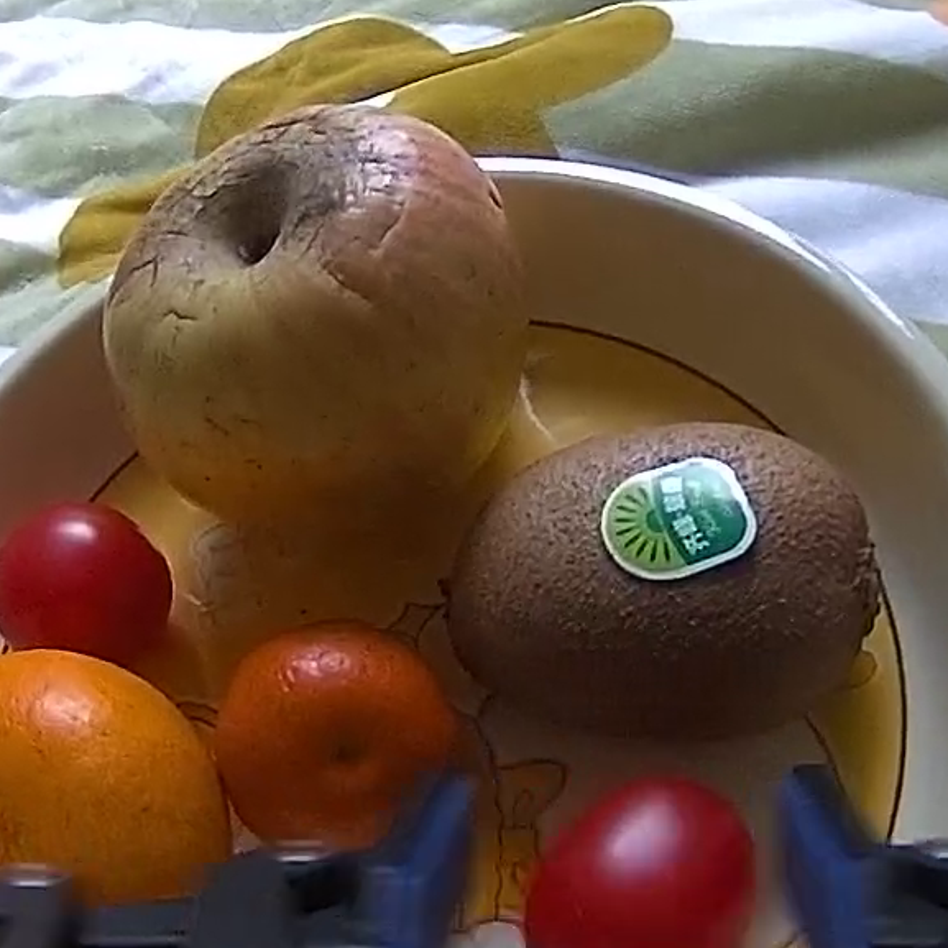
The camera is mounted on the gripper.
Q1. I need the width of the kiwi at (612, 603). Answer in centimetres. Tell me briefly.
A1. 6.3 centimetres or so.

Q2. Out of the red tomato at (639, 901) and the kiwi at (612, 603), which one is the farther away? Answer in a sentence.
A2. The kiwi is farther.

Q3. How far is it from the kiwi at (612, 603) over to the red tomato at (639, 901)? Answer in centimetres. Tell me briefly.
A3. Somewhere around 4.7 centimetres.

